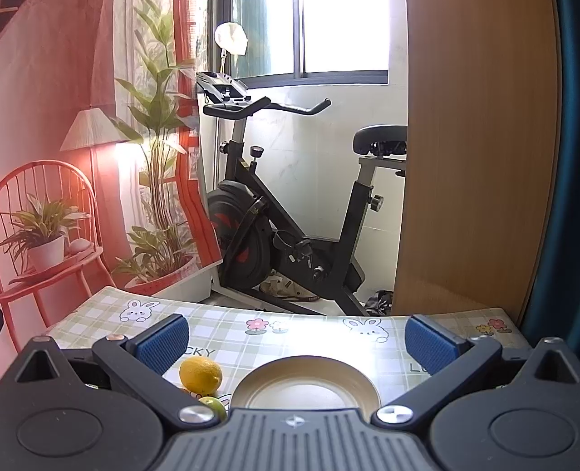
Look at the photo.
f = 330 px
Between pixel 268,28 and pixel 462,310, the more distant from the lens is pixel 268,28.
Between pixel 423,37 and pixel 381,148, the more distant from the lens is pixel 381,148.
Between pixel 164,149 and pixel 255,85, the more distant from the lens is pixel 255,85.
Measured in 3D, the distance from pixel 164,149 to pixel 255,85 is 0.640 metres.
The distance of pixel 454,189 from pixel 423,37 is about 0.300 metres.
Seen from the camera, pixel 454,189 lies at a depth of 0.589 metres.
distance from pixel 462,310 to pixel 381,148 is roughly 0.544 metres
